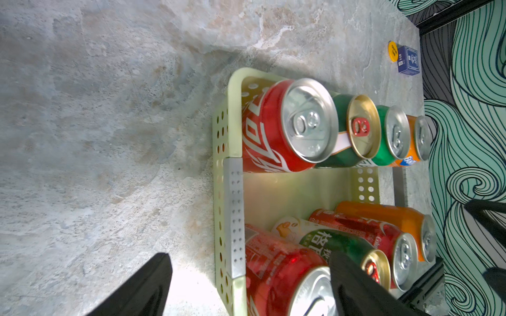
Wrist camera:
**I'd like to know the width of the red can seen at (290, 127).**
The red can seen at (290, 127) measures 70mm across.

